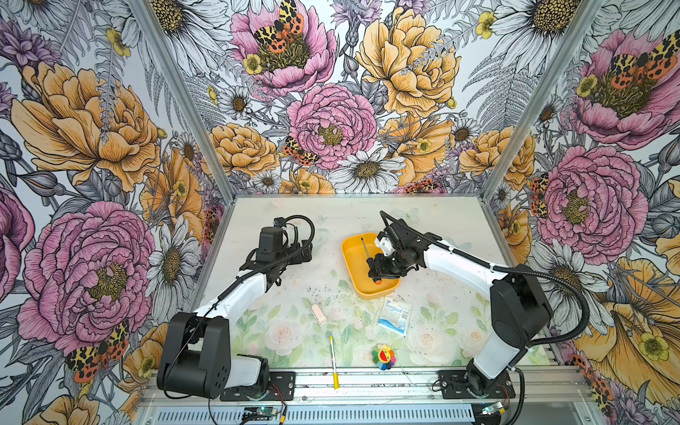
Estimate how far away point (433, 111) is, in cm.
98.0
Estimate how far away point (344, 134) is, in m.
1.039
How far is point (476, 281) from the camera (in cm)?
53.4
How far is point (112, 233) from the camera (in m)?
0.647
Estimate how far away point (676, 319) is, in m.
0.559
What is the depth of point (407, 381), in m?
0.772
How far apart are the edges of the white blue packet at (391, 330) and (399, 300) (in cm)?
10.3
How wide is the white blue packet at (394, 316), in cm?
9.8
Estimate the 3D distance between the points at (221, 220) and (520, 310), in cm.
115.7
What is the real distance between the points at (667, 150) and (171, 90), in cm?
130.5
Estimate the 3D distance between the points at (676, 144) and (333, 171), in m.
0.970
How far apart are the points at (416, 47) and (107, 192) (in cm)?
92.5
